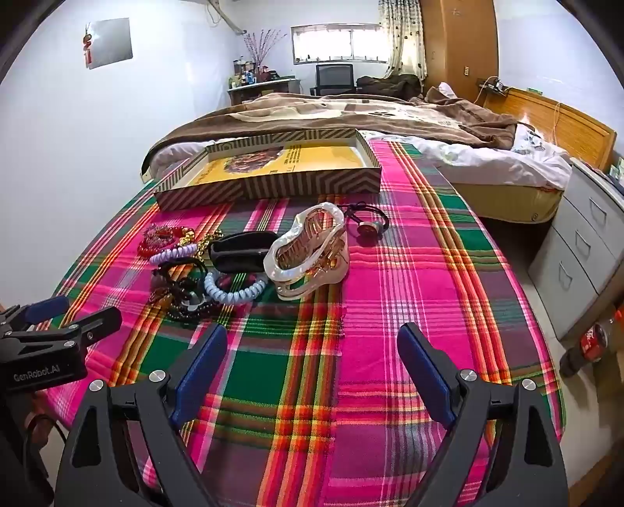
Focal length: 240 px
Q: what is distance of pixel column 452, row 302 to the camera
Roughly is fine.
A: Depth: 16 centimeters.
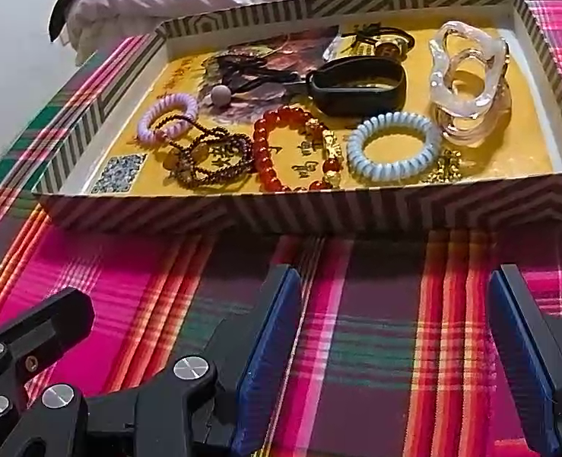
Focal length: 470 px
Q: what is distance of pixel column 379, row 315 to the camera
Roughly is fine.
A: Depth: 20 centimeters.
